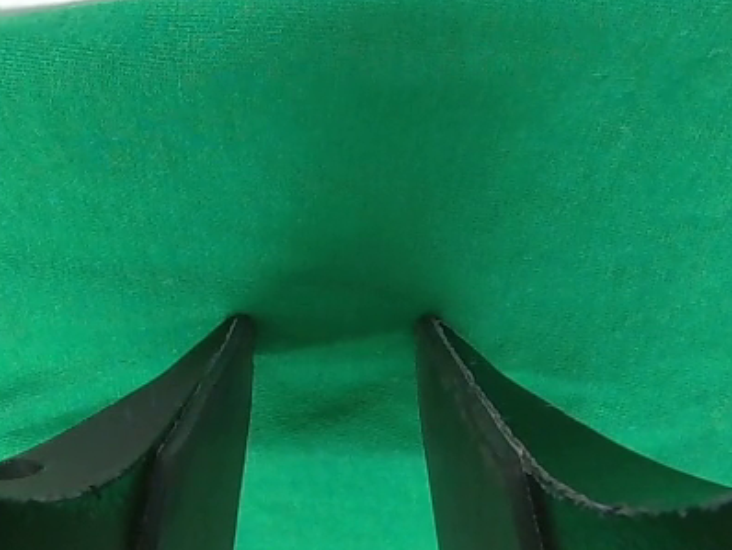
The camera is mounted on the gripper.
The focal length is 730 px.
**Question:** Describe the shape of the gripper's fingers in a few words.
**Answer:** Tapered, with narrow rounded tips

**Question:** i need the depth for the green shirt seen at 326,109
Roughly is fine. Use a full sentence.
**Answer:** The estimated depth of the green shirt seen at 326,109 from the camera is 0.12 m.

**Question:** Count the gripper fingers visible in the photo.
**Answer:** There are two gripper fingers visible.

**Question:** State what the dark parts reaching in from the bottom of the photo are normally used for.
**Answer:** They are gripper fingers, used for grasping and holding objects.

